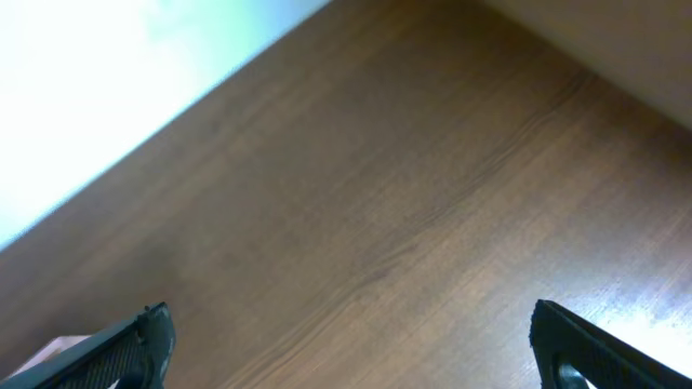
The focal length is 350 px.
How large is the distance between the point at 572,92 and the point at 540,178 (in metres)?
0.153

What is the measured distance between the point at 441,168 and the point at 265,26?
1.226 ft

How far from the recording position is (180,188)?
53.1 cm

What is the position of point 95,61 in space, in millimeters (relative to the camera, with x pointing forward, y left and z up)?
(446, 317, 170)

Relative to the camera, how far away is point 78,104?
18.50 inches

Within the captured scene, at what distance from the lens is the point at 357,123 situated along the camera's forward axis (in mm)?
534

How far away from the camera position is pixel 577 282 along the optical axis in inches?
16.39

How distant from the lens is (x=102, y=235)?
0.519 meters

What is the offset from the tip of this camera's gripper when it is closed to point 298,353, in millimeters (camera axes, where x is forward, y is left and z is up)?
(331, 53, -161)

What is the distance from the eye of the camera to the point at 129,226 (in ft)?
1.701

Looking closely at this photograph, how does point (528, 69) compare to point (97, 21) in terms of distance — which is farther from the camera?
point (528, 69)

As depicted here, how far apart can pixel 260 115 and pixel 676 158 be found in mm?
584

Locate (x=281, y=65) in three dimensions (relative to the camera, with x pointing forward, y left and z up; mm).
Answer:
(595, 104, 217)

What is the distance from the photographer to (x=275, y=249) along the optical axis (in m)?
0.477

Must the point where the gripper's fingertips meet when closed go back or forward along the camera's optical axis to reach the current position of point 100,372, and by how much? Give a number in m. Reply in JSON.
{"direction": "back", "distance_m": 0.027}

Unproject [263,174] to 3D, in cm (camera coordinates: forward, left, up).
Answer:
(52.1, 11.8, 2.8)

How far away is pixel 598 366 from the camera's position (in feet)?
0.229

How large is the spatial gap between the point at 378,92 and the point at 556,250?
1.086ft

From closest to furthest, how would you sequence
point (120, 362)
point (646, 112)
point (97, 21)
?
point (120, 362), point (97, 21), point (646, 112)

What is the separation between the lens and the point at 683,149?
45.8 centimetres

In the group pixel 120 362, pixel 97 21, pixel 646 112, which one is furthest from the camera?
pixel 646 112

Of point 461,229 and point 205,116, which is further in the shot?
point 205,116

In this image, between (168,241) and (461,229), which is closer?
(461,229)

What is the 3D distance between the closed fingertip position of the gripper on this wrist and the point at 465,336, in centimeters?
37.2

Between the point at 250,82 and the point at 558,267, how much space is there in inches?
20.80

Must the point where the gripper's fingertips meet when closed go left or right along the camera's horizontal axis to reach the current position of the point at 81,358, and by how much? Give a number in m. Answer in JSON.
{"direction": "left", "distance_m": 0.048}

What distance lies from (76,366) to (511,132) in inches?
21.03
